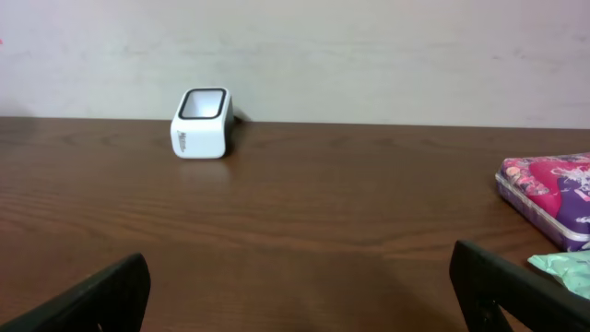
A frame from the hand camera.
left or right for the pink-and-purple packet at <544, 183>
right
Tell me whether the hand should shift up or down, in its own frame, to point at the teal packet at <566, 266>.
down
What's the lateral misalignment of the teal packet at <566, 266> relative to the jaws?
right: 25.0 centimetres
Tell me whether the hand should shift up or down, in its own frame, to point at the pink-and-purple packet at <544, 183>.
down
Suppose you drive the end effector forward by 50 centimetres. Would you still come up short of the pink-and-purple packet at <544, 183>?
no
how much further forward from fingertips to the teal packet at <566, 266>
13.9 centimetres
